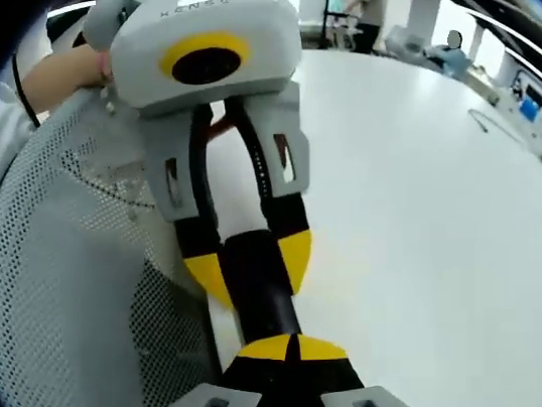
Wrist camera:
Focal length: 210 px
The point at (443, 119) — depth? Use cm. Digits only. 31
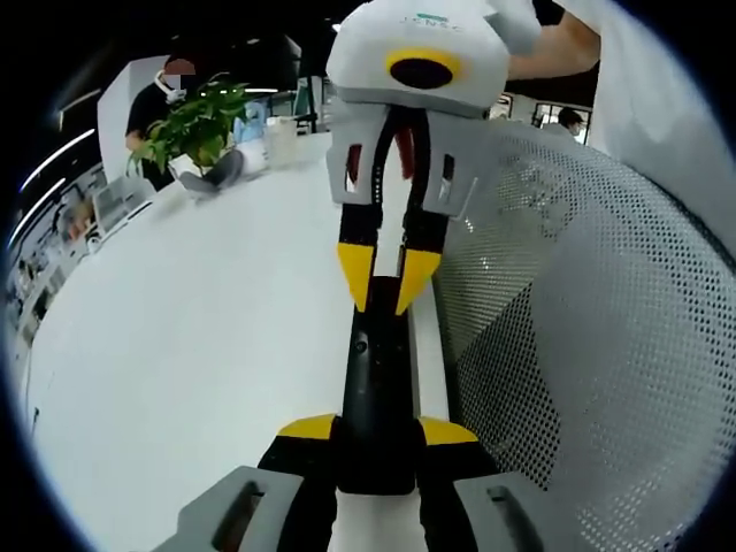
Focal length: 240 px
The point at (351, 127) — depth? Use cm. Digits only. 11
